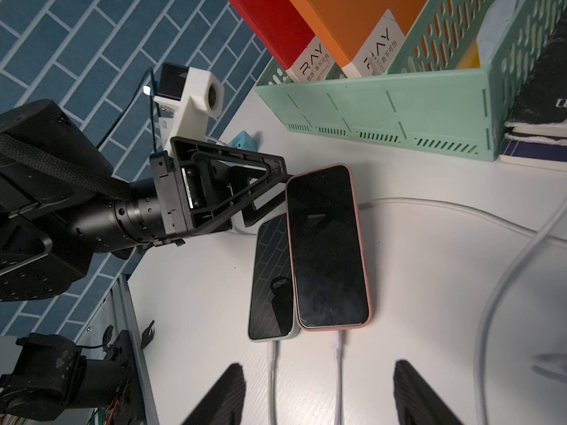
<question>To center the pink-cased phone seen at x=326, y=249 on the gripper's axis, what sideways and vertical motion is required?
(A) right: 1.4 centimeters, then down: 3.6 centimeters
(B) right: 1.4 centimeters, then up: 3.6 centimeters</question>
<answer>A</answer>
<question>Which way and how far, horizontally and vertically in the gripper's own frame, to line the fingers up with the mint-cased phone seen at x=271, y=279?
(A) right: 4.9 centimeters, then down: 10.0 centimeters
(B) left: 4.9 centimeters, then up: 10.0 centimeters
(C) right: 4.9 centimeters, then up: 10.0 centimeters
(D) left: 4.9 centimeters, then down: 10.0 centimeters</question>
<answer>D</answer>
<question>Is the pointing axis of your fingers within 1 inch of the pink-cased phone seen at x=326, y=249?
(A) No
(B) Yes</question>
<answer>A</answer>
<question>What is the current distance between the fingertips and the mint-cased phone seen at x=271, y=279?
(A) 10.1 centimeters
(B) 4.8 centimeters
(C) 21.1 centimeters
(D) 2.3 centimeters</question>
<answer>C</answer>
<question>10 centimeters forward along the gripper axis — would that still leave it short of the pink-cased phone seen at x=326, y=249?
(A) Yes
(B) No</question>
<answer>A</answer>
